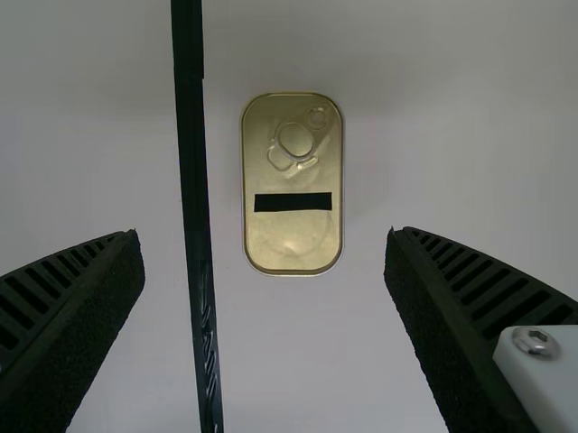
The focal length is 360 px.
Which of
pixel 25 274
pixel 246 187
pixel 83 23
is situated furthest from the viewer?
pixel 83 23

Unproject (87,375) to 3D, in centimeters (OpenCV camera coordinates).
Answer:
(-4.7, 3.7, 8.1)

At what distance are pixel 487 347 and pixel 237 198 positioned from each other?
7.68 inches

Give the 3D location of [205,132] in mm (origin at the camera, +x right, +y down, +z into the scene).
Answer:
(-56, -56, 237)

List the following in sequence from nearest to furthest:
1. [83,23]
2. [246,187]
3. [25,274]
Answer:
[25,274], [246,187], [83,23]

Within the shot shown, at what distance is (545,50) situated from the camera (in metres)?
0.228

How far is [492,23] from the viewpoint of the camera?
0.226 metres

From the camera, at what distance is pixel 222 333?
0.257 metres

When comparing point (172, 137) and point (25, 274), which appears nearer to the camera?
point (25, 274)

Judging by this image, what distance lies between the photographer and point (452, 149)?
0.238 meters

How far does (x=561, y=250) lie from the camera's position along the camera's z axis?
0.246 meters

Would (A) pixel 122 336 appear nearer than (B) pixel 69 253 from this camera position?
No

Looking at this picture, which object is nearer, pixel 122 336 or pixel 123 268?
pixel 123 268

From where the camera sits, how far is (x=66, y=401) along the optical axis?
0.073 m

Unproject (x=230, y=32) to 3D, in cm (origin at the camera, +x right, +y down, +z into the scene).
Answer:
(-3.8, -11.9, 22.9)

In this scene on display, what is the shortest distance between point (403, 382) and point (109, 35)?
0.316 m

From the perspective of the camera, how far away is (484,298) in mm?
78

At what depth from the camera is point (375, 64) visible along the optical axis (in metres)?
0.231

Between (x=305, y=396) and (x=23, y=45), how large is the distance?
31.1cm

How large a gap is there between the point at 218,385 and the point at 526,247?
0.243 metres

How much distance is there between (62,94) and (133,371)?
202 millimetres

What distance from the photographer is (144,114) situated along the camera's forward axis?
0.236m

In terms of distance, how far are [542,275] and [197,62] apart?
28.0 centimetres
